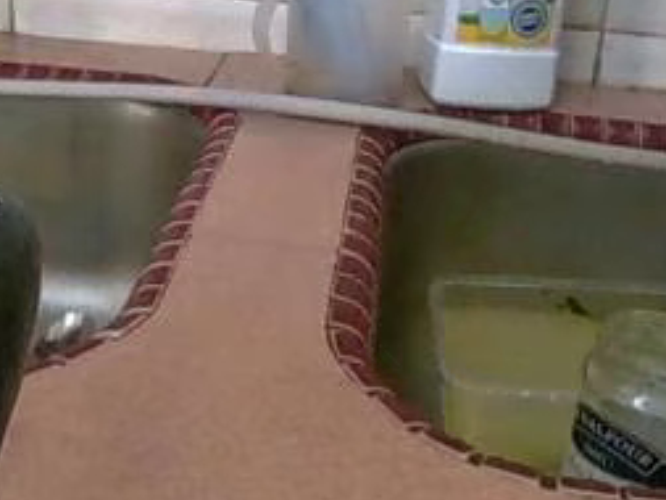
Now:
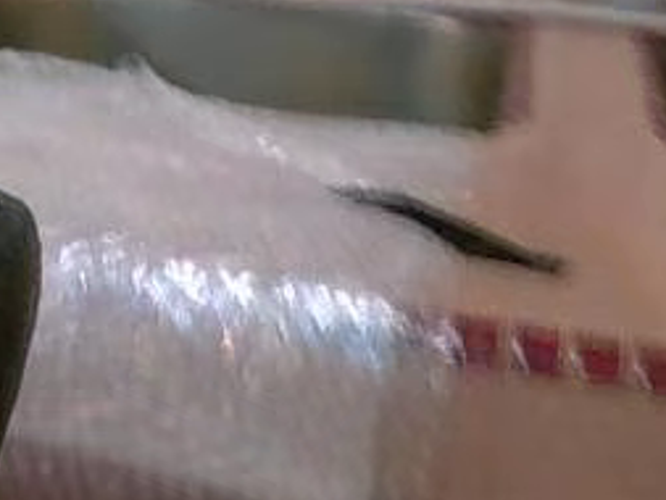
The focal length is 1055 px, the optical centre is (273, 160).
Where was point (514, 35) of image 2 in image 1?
[210, 141]
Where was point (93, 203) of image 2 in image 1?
out of view
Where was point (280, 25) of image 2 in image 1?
out of view
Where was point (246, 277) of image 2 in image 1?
out of view
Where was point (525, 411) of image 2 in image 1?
out of view
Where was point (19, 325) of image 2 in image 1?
on the gripper
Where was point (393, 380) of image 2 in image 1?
out of view
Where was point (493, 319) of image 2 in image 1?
out of view
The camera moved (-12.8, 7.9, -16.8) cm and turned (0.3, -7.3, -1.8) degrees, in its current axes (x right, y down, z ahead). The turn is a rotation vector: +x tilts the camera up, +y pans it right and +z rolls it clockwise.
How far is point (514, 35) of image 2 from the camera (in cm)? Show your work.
Same point in image 1: (210, 141)
Lens distortion: small
Corrected for the turn = (210, 141) rotated by (-0.3, 7.3, 1.8) degrees = (345, 147)
Shift in x = 345 - 514 = -169 px
Pixels from centre = 345 - 273 = 72 px
Depth = (focal length · move right - pixels from centre · move ahead) / shift = (1055 · (-12.8) - 72 · (-16.8)) / (-169) = (-13504 - (-1209.6)) / (-169) = -12294.4 / (-169) = 72.7 cm
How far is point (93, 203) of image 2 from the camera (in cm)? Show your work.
Same point in image 1: out of view, so can't triangulate
Estimated depth ≈ 39.1 cm
